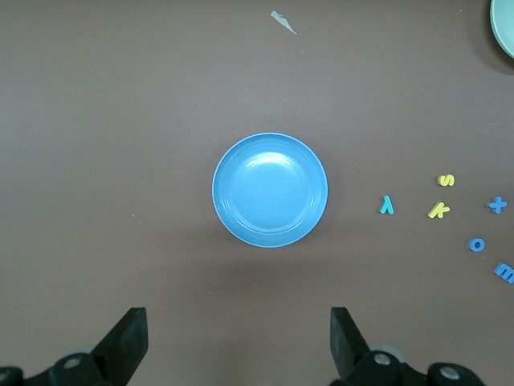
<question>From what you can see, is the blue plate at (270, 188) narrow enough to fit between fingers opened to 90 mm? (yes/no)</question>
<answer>no</answer>
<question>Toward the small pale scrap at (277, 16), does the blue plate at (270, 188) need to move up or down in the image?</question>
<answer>up</answer>
